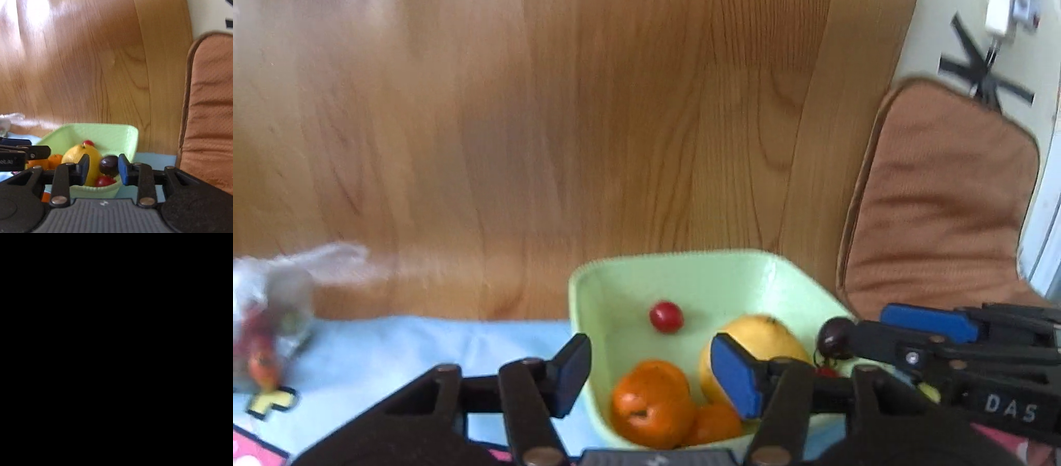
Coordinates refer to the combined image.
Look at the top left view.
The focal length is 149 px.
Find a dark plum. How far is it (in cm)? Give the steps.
Location: (109, 165)
Edges: (108, 155), (109, 176)
Apparent size = √((109 − 108)² + (176 − 155)²) = 21 px
True size ≈ 2.5 cm
Depth = focal length × true size / apparent size = 149 × 2.5 / 21 = 17.7 cm
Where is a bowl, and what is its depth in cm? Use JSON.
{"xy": [127, 138], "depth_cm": 28.5}
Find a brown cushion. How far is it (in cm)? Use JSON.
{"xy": [226, 118], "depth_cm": 20.0}
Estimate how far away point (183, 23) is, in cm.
17.6
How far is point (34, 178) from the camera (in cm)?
7.1
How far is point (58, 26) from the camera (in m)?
0.26
